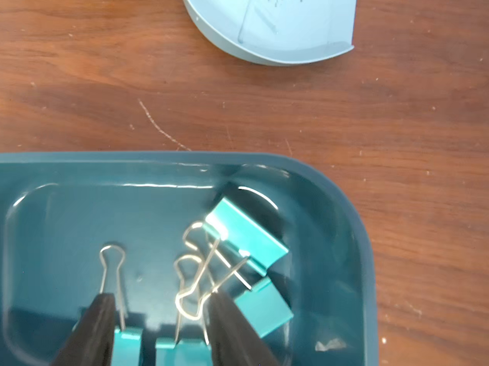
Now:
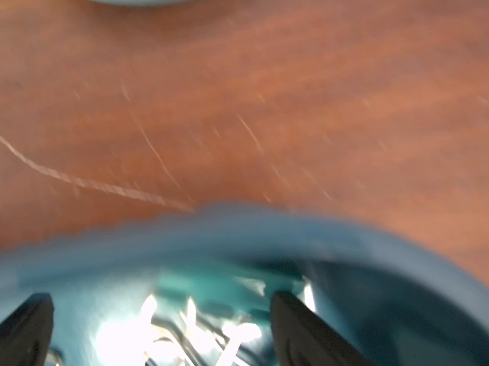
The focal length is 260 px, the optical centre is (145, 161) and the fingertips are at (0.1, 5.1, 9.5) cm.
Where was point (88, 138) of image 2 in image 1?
[195, 122]
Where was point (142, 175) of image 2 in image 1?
[218, 151]
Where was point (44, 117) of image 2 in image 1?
[173, 102]
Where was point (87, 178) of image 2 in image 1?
[186, 145]
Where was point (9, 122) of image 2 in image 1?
[151, 99]
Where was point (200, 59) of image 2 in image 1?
[271, 99]
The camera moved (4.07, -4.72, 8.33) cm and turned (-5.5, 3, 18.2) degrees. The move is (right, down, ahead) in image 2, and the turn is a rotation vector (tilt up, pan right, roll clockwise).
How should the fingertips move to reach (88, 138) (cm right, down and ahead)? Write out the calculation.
In image 1: (195, 122)
Lens distortion: small
Without the rotation = (195, 122) rotated by (5.5, -3, -18.2) degrees = (163, 85)
Disparity in x = 163 - 88 = 75 px
Pixels from centre = 163 - 145 = 18 px
Depth = (focal length · move right - pixels from centre · move ahead) / disparity = (260 · 4.07 - 18 · 8.33) / 75 = (1058.2 - 149.94) / 75 = 908.26 / 75 = 12.1 cm
Right of the camera = (x - centre x) · depth / focal length = (88 - 145) · 12.1 / 260 = -2.7 cm
Down from the camera = (y - centre y) · depth / focal length = (138 - 161) · 12.1 / 260 = -1.1 cm
Offset = (right, down, depth) - fingertips = (-2.7, -1.1, 12.1) - (0.1, 5.1, 9.5) = (-2.8, -6.2, 2.6) cm
Between the fingers? no
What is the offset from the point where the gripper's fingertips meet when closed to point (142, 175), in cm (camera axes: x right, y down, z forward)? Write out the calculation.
In image 1: (218, 151)
Lens distortion: small
Without the rotation = (218, 151) rotated by (5.5, -3, -18.2) degrees = (194, 106)
Disparity in y = 106 - 175 = -69 px
Pixels from centre = 106 - 161 = -55 px
Depth = (focal length · move down - pixels from centre · move ahead) / disparity = (260 · (-4.72) - (-55) · 8.33) / (-69) = (-1227.2 - (-458.15)) / (-69) = -769.05 / (-69) = 11.1 cm
Right of the camera = (x - centre x) · depth / focal length = (142 - 145) · 11.1 / 260 = -0.1 cm
Down from the camera = (y - centre y) · depth / focal length = (175 - 161) · 11.1 / 260 = 0.6 cm
Offset = (right, down, depth) - fingertips = (-0.1, 0.6, 11.1) - (0.1, 5.1, 9.5) = (-0.2, -4.5, 1.6) cm
Between the fingers? no
